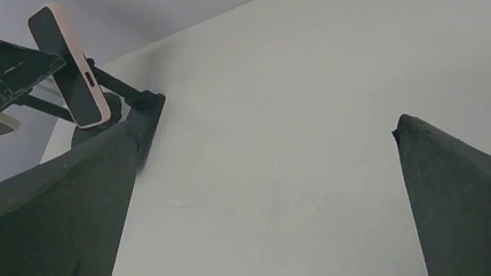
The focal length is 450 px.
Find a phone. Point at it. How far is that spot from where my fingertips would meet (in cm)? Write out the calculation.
Where the fingertips would meet: pixel (268, 128), depth: about 14.9 cm
Phone: pixel (50, 29), depth: about 52.0 cm
Ahead = object depth - fingertip depth = 52.0 - 14.9 = 37.1 cm
Right of the fingertips: about -25.8 cm
Down from the fingertips: about -7.2 cm
Straight-line distance = sqrt(ahead^2 + right^2 + down^2) = sqrt(37.1^2 + (-25.8)^2 + (-7.2)^2) = 45.8 cm
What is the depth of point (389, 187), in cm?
32.0
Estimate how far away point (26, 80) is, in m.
0.452
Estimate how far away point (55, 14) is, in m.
0.519
